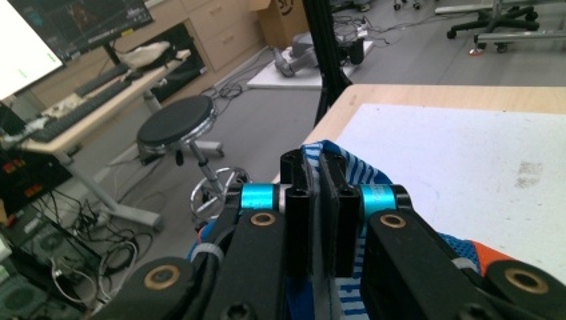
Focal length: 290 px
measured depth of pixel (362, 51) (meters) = 2.114
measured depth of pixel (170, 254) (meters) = 1.349
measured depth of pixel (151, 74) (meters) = 1.378
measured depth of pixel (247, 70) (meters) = 2.832
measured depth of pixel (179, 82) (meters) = 2.592
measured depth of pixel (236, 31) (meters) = 2.886
